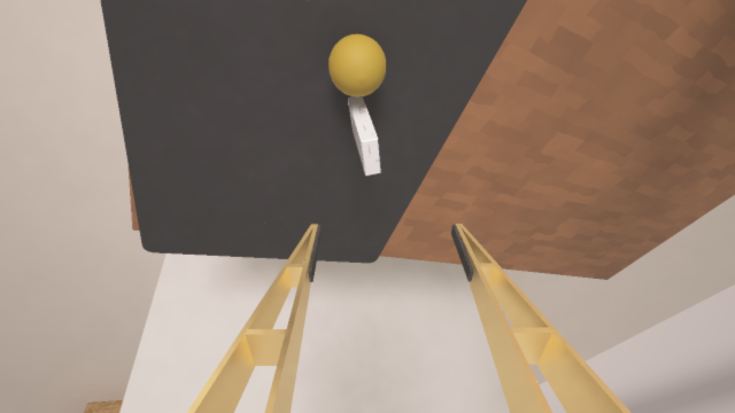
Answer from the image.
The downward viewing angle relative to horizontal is 43 deg.
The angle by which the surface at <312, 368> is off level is 90 deg.
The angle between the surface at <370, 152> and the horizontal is 1 deg.
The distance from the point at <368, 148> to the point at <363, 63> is 5 cm.
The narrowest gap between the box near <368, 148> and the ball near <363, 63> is 1 cm.
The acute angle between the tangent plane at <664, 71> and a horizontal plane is 0 deg.
